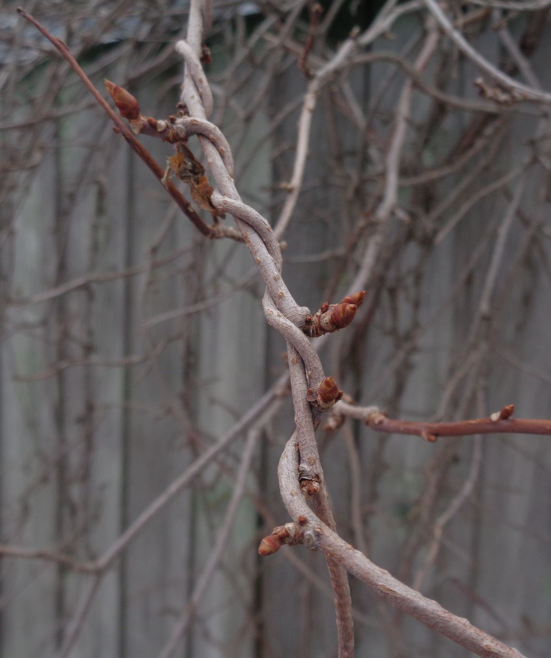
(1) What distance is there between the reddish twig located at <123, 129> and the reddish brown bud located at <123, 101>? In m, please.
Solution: 0.011 m
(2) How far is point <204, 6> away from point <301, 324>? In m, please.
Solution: 0.082 m
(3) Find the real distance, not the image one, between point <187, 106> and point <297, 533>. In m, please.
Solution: 0.081 m
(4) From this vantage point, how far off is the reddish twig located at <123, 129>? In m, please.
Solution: 0.143 m
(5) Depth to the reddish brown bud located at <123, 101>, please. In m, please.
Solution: 0.133 m
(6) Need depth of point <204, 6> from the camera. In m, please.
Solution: 0.168 m
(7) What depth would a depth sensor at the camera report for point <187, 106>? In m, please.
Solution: 0.151 m
